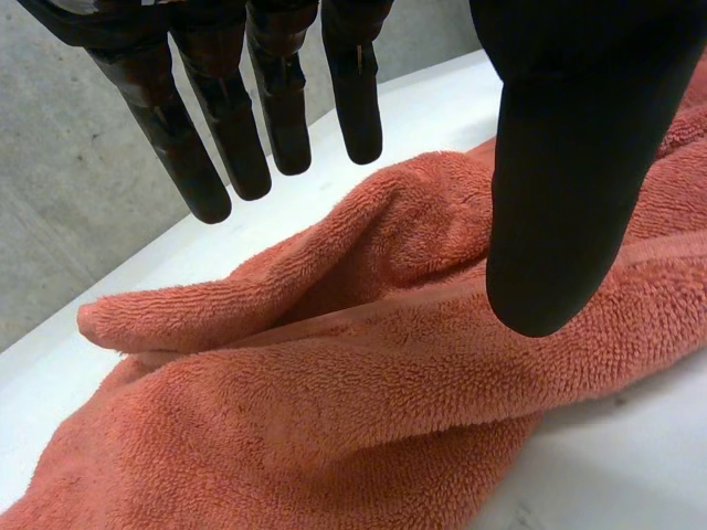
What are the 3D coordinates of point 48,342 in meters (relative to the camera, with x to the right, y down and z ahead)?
(-0.368, 0.089, 0.516)

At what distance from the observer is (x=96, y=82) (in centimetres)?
62.0

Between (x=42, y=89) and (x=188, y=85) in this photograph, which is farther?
(x=188, y=85)

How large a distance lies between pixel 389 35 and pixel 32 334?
0.936 m

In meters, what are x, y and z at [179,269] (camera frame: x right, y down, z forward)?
(-0.212, 0.002, 0.523)

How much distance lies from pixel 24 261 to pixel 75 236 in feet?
0.223

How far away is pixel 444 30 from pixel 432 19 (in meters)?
0.058

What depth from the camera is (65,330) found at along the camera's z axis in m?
0.521

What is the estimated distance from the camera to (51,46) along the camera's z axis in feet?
1.911

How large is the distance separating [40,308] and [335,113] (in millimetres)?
605

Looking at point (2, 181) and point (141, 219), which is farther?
point (141, 219)

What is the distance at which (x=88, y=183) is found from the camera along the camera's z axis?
622 mm

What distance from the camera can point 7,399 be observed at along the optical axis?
429 mm

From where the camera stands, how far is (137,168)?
664 mm

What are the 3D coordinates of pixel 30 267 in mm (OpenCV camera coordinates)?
(-439, -1, 581)

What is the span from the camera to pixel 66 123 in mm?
599

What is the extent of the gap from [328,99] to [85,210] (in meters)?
0.515

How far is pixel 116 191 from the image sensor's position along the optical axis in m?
0.647

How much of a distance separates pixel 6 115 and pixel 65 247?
0.181m

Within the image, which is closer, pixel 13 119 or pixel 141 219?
pixel 13 119

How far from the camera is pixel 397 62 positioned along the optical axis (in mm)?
1047
